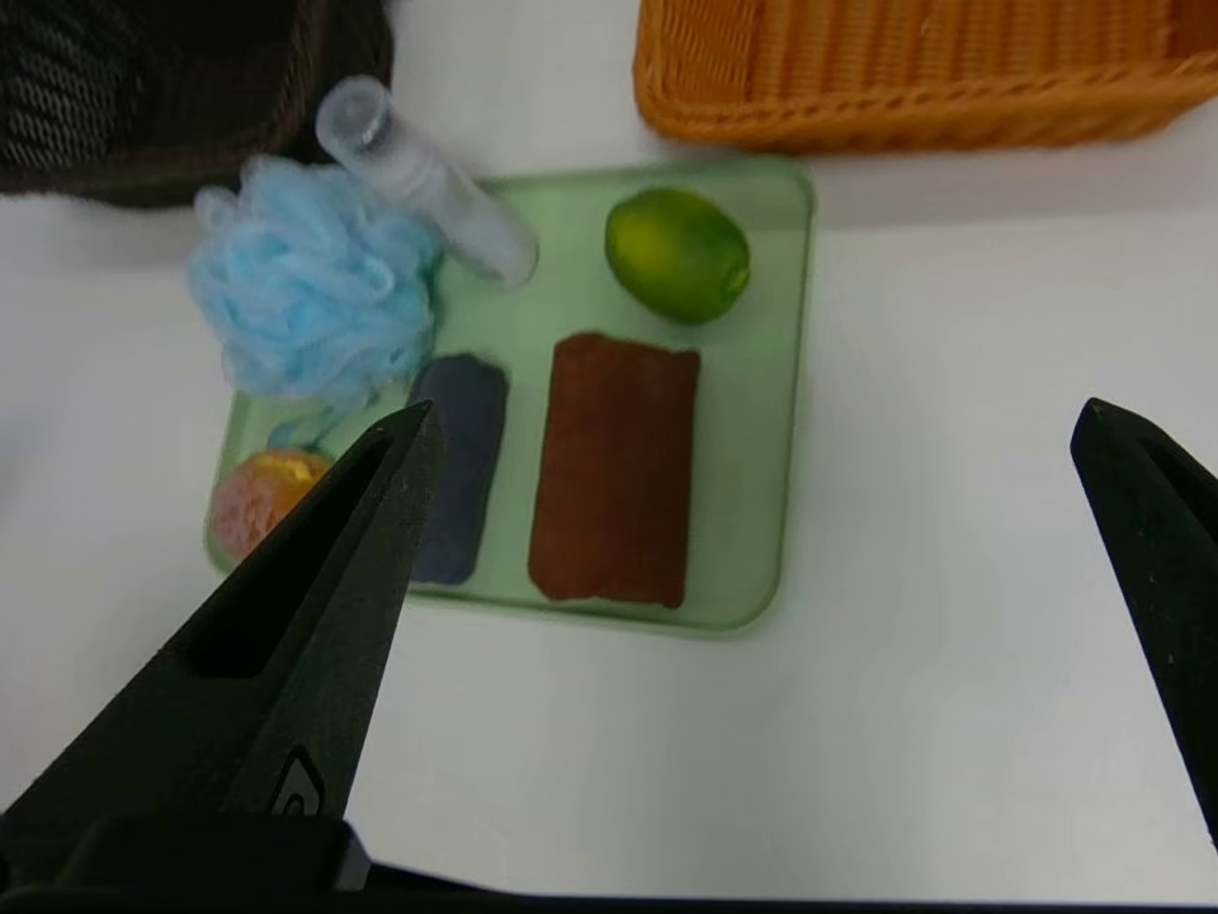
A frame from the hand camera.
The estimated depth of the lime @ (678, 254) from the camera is 41 cm.
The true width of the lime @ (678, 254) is 8 cm.
